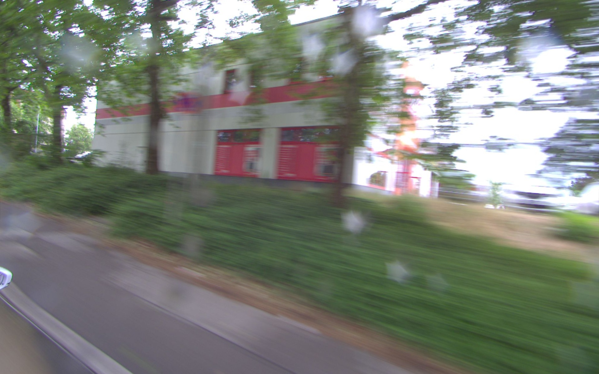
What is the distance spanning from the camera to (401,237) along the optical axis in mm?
5613

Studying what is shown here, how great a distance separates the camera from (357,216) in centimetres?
618

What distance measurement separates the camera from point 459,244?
5.26m

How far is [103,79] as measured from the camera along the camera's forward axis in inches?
238

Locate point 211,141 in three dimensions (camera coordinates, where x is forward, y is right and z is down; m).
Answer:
(18.21, -5.32, -3.04)

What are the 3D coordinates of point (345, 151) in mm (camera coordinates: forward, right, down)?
(6445, 938, -890)

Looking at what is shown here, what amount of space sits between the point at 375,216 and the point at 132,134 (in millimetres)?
21648

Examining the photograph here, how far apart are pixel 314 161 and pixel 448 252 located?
10241mm

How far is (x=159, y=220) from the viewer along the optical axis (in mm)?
6031

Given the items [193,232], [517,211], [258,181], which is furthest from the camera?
[258,181]

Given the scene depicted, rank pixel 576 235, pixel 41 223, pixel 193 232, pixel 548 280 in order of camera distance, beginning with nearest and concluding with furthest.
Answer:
pixel 548 280, pixel 193 232, pixel 41 223, pixel 576 235

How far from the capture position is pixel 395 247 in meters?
4.58

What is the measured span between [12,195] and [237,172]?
957 centimetres

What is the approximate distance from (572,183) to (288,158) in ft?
36.2

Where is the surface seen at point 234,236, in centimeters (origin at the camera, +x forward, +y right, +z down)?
(511, -111, 66)

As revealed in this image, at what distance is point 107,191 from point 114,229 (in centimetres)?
214

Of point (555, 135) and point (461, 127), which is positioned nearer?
point (461, 127)

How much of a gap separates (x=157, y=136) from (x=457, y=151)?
30.0ft

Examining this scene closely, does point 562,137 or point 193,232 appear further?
point 562,137

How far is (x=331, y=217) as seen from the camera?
590 cm

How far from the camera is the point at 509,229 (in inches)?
362

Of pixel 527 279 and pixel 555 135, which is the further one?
pixel 555 135

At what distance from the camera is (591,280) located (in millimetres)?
4315
